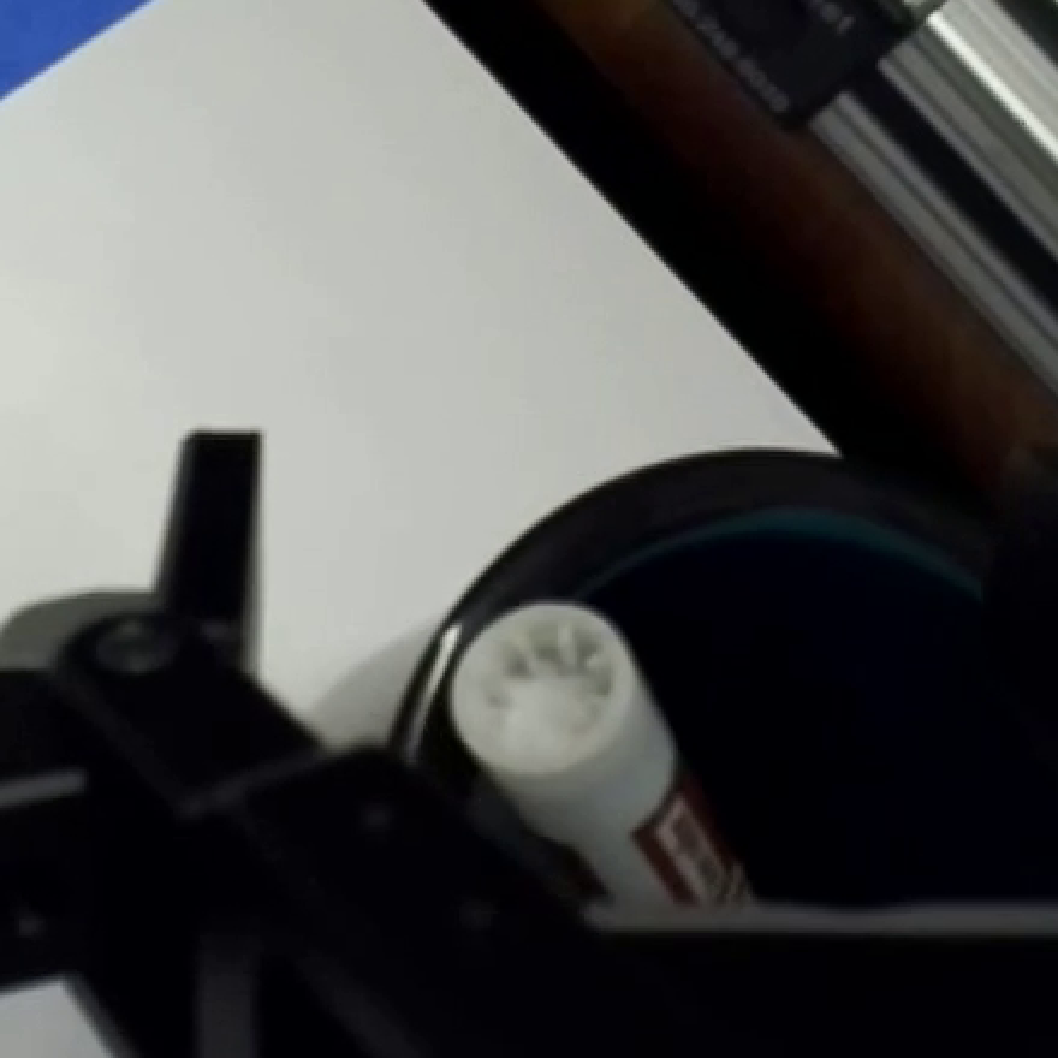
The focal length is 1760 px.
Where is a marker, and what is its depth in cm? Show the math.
Position in the image: (549, 698)
Edge pixels: (518, 812), (669, 734)
Apparent size = √((669 − 518)² + (812 − 734)²) = 170 px
True size ≈ 1.7 cm
Depth = focal length × true size ÷ apparent size = 1760 × 1.7 ÷ 170 = 17.6 cm
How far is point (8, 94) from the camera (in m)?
0.295
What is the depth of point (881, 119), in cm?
28.8
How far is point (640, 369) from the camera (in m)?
0.306
